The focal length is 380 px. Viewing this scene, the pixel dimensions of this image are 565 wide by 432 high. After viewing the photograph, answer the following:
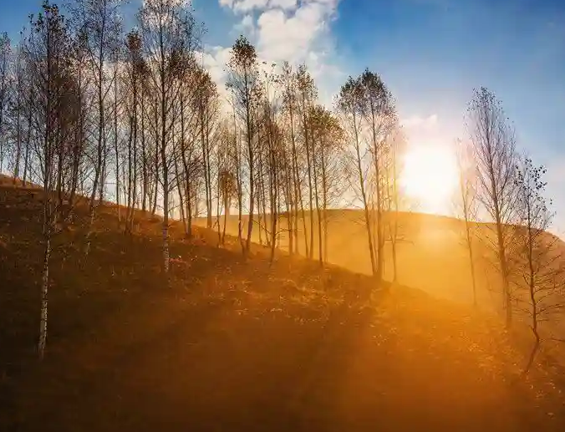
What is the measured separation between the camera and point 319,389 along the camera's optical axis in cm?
1495

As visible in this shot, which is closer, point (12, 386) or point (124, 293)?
point (12, 386)

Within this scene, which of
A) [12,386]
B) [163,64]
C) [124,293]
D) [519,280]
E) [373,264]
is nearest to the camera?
[12,386]

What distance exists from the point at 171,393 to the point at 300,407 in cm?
474

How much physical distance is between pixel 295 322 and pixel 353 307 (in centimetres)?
531

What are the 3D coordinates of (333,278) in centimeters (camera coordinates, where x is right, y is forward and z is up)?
(407, 3038, -502)

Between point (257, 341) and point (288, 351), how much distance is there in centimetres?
155

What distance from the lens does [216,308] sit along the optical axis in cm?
1986

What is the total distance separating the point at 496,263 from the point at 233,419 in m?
55.3

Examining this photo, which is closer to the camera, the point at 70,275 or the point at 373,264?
the point at 70,275

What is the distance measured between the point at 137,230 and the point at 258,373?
19162mm

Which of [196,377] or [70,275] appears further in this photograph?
[70,275]

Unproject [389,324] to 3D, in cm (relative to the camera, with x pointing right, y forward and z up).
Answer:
(612, 2191, -623)

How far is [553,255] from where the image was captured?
234 feet

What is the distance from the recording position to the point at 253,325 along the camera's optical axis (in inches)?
741

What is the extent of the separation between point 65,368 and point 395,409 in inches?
493

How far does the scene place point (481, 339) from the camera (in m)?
23.0

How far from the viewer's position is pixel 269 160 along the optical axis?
33230 mm

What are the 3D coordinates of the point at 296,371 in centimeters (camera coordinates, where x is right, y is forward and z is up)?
(56, 1586, -651)

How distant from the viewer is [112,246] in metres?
25.3

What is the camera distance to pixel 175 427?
40.0ft

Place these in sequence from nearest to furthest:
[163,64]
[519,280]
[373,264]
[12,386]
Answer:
[12,386] → [163,64] → [373,264] → [519,280]

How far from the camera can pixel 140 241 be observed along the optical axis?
2766 centimetres
